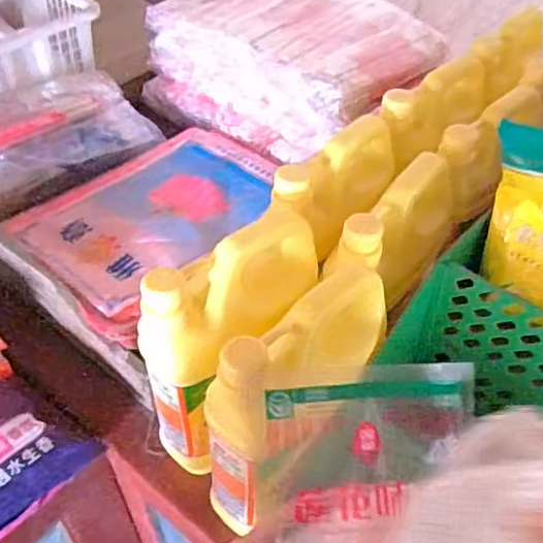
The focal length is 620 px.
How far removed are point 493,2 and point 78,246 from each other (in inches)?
39.92

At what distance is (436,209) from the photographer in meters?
0.540

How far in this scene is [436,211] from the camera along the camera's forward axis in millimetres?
541

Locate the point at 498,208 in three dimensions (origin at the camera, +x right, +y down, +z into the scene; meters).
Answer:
(0.169, -0.047, 0.464)

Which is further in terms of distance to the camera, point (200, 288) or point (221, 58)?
point (221, 58)

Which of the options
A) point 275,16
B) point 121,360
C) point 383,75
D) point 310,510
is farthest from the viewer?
point 275,16

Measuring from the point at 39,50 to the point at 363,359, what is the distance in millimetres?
590

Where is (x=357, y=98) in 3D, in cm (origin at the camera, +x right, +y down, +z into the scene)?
(9.6, -19.0, 70.3)

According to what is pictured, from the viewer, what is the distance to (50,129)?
2.452 feet

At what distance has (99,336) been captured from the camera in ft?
1.873

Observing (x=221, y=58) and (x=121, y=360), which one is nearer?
(x=121, y=360)

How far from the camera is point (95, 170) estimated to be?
2.574ft

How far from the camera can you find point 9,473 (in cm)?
49.8

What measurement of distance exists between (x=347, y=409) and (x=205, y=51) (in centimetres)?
60.2

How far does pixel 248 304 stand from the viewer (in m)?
0.448

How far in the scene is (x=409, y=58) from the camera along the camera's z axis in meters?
0.750

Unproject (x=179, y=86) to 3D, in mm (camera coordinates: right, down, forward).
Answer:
(-120, -241, 843)

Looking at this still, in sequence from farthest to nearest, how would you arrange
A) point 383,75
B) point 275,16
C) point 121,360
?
1. point 275,16
2. point 383,75
3. point 121,360

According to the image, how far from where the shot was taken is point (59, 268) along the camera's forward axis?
621mm

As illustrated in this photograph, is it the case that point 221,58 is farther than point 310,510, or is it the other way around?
point 221,58

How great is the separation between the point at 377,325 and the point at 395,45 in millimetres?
447

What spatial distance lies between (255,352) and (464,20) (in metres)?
1.163

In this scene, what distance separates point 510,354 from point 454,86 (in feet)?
0.982
